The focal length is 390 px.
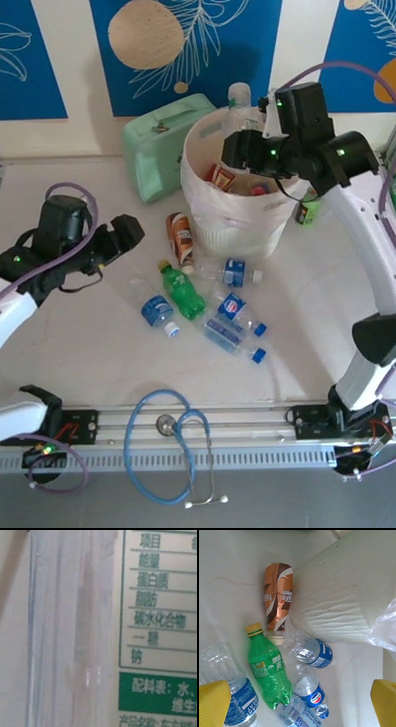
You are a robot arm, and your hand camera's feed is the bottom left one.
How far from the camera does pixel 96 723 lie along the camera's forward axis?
0.063 m

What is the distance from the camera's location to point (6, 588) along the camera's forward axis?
2.715ft

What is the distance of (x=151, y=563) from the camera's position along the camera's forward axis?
0.060 meters

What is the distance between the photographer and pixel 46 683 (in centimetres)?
6.8

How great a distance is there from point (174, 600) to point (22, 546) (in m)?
0.814

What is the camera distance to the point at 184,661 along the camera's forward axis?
0.192 feet

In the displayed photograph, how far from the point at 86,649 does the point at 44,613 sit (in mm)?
10

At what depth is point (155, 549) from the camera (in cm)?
6.0

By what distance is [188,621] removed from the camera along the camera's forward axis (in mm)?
58

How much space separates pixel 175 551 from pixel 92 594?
0.015 metres

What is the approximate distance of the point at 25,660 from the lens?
72.0 centimetres

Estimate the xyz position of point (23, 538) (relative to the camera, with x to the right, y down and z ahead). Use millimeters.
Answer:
(-159, -197, 910)

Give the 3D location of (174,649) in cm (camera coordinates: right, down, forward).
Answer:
(1.2, 0.3, 5.9)

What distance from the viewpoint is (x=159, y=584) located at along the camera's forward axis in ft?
0.196

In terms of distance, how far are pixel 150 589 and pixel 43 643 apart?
21 mm

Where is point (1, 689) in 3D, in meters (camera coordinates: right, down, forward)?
(-0.166, 0.107, 0.738)
